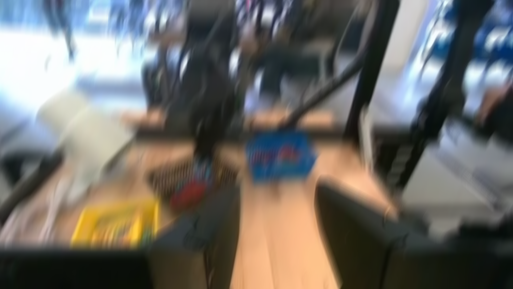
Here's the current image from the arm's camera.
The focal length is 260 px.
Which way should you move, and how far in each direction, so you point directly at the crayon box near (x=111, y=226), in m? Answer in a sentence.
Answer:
The offset is 0.241m left and 0.201m down.
